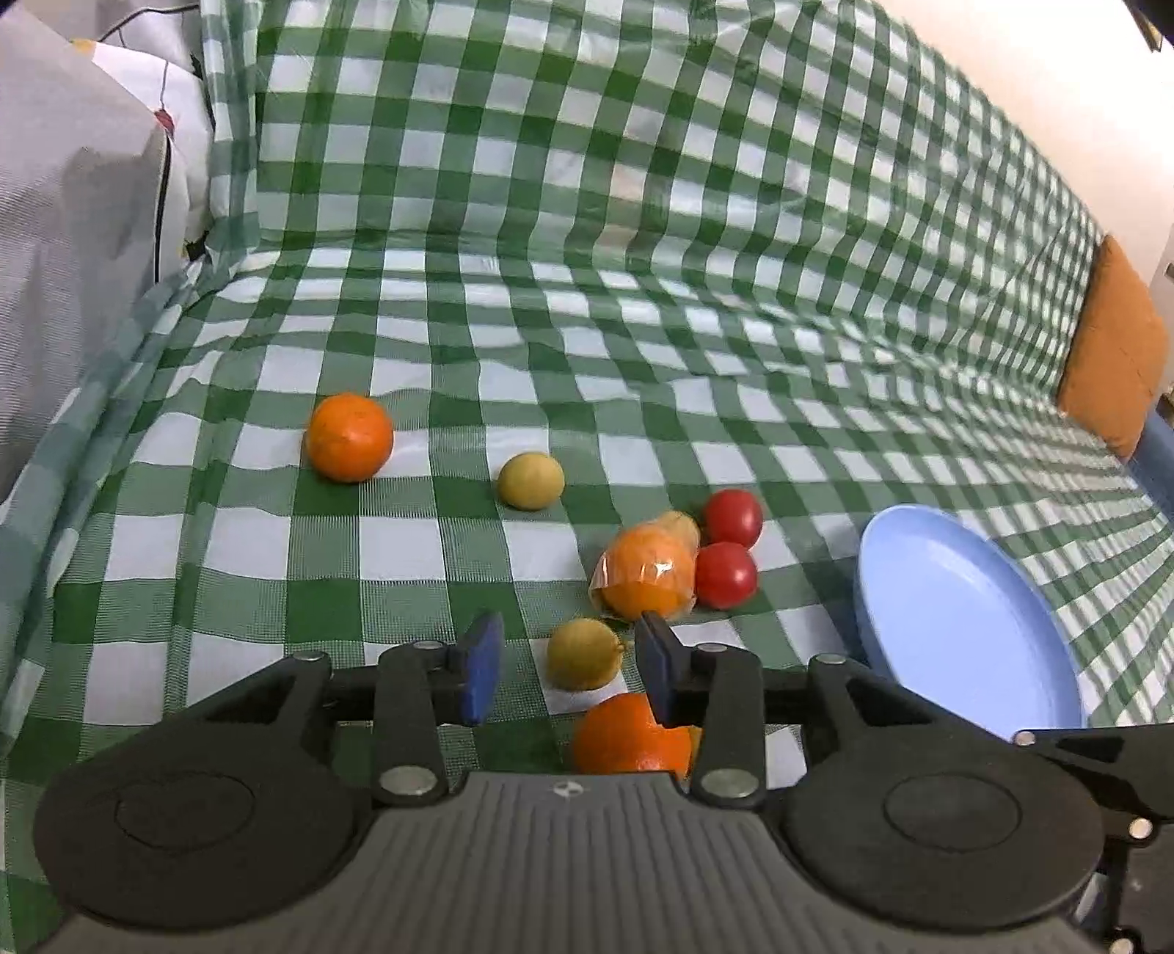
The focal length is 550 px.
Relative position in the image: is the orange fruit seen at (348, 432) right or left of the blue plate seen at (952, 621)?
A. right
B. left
B
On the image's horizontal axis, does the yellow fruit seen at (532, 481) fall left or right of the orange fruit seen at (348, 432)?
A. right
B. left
A
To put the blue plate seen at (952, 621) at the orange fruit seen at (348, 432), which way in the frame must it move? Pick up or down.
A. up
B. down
A
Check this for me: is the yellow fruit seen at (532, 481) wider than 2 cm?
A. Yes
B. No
A
